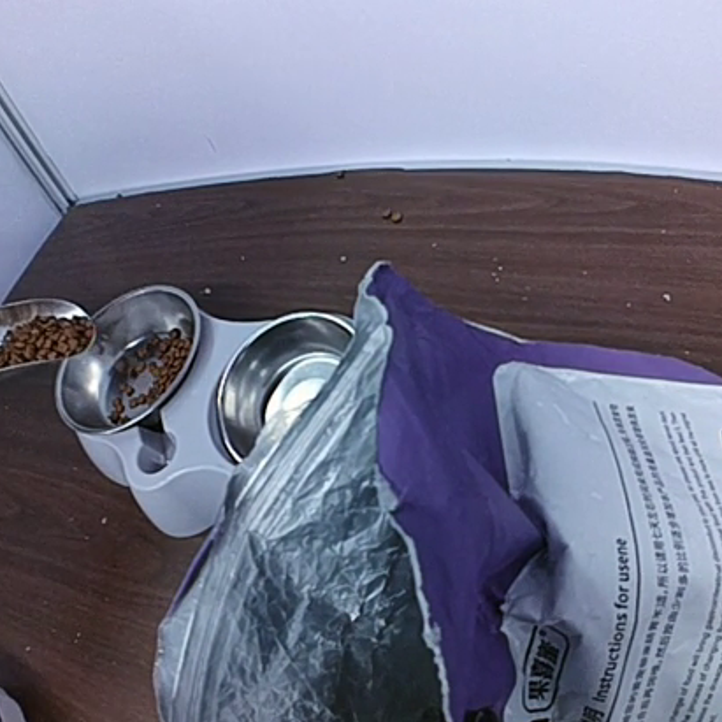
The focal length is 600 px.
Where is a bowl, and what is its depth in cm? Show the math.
Position in the image: (281, 369)
Endpoints: (220, 436), (330, 315)
Span in the image = sqrt((330 - 220)**2 + (436 - 315)**2) = 164 px
Real span ~ 11.2 cm
Distance from the camera = focal length * real span / span in the image = 600 * 11.2 / 164 = 41.0 cm
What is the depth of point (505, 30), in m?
0.455
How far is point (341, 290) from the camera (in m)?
0.496
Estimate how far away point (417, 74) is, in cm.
51.1
